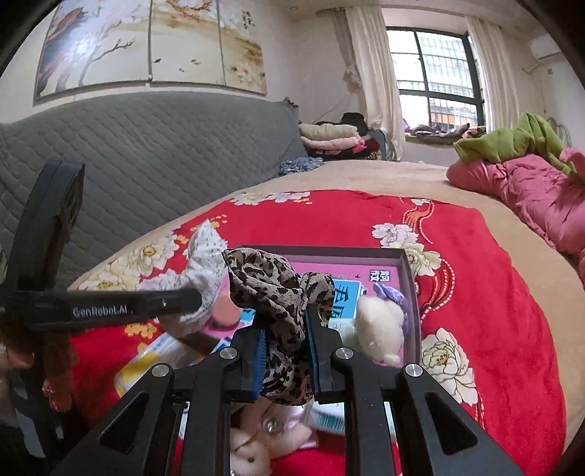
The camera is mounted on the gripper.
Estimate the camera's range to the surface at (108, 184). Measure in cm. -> 51.8 cm
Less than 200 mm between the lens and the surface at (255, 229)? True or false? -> false
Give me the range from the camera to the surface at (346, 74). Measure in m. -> 2.097 m
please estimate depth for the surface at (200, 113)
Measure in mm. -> 851 mm
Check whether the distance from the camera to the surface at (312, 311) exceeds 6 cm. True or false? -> true
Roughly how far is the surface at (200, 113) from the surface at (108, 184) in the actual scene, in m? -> 0.568 m
